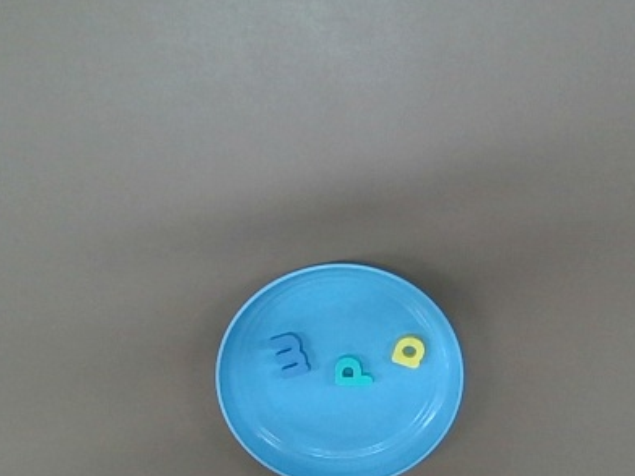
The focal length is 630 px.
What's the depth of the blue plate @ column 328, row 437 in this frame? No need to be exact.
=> 520 millimetres
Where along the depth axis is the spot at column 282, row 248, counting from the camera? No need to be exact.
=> 497 millimetres
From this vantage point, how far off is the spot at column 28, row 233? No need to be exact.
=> 500 millimetres
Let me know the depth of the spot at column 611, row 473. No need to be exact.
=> 530 millimetres
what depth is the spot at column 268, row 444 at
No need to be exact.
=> 515 millimetres
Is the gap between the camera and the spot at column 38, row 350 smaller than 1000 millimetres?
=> yes
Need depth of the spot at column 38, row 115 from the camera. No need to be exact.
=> 481 millimetres
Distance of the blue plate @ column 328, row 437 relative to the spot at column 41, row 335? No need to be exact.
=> 251 millimetres
